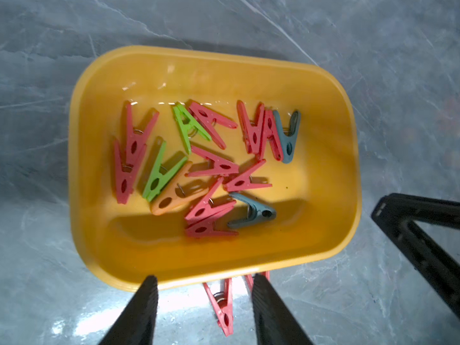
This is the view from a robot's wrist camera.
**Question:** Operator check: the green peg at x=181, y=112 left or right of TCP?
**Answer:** Left, as far as I can tell.

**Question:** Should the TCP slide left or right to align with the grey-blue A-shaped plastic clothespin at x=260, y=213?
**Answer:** The grey-blue A-shaped plastic clothespin at x=260, y=213? right.

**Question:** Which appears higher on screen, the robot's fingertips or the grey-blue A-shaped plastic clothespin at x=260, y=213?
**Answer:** The grey-blue A-shaped plastic clothespin at x=260, y=213 is higher in the photo.

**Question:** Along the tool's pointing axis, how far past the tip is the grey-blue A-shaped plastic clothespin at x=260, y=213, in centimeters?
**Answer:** 12.1 centimeters forward.

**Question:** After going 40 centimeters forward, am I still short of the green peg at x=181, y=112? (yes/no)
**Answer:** No.

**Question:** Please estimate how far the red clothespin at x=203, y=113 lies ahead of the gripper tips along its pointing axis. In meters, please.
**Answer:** About 0.163 meters.

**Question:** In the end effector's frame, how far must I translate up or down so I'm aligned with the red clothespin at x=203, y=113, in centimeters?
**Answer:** Move the gripper 3.1 centimeters up.

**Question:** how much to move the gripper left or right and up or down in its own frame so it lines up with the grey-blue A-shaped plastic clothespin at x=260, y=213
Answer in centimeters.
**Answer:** You'd move 5.5 centimeters right and 6.0 centimeters down.

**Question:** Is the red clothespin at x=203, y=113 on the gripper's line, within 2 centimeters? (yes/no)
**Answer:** No.

